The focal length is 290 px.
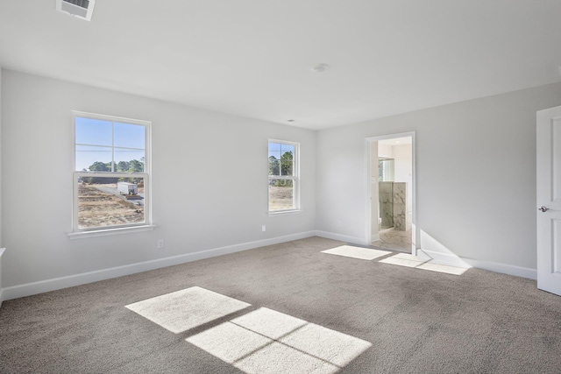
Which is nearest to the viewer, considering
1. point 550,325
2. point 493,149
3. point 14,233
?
point 550,325

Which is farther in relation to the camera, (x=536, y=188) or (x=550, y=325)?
(x=536, y=188)

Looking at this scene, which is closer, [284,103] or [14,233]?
[14,233]

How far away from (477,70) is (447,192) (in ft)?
6.45

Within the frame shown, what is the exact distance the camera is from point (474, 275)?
12.6 feet

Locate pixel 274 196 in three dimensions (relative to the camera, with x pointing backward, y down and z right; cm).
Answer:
(-589, 20, -12)

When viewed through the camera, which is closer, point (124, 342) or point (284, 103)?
point (124, 342)

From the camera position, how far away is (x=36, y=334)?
2.38 m

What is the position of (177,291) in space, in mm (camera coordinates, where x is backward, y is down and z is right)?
(-3309, 1208, -1193)

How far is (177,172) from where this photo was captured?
4.37m

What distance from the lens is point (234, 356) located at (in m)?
2.07

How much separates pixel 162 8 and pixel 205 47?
0.60 meters

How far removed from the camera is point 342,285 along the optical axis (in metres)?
3.47

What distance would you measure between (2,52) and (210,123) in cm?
256

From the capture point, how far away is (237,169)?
5152mm

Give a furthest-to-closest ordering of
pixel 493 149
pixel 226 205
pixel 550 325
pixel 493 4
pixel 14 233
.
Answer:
1. pixel 226 205
2. pixel 493 149
3. pixel 14 233
4. pixel 550 325
5. pixel 493 4

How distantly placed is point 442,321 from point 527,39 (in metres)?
2.55

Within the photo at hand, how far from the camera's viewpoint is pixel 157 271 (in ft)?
13.1

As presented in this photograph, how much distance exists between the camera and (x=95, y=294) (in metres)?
3.19

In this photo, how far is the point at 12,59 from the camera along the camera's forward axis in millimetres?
2840

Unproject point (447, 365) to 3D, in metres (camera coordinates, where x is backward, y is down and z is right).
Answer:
(-1.95, 1.22, 1.14)

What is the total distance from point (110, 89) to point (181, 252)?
97.9 inches

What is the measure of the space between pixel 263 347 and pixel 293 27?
8.25 feet
